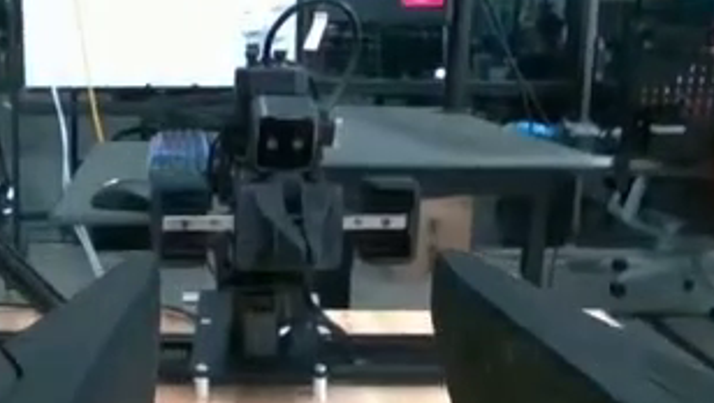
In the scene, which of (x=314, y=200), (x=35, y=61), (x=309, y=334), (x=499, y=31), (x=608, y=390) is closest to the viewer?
(x=608, y=390)

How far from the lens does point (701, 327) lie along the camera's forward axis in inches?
127.21

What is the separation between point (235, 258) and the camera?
52.9cm

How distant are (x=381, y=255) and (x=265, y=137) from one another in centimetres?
12.2

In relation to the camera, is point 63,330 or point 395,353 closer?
point 63,330

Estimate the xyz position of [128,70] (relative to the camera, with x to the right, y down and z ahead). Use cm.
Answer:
(-103.9, -59.6, 327.5)

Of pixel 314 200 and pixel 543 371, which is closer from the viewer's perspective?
pixel 543 371

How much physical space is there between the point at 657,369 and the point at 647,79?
2477 mm

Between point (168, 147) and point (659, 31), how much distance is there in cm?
164.2

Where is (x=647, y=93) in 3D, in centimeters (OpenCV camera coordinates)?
(85.7, -32.8, 238.8)

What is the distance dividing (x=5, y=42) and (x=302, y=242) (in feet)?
11.115

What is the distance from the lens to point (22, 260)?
2.205 feet

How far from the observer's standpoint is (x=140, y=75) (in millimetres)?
3287

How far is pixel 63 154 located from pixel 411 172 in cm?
263.5

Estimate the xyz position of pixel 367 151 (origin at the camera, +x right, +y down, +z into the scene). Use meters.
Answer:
(0.013, -0.079, 1.193)

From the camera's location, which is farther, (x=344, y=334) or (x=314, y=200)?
(x=344, y=334)

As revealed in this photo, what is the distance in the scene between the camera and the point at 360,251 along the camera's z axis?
1.818ft

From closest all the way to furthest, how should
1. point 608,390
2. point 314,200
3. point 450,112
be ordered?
1. point 608,390
2. point 314,200
3. point 450,112

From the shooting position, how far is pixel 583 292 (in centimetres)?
338.4

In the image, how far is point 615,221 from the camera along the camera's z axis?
3804 mm

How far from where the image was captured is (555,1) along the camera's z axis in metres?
3.783

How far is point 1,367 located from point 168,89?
340.4cm

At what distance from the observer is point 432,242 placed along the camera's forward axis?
140.17 inches
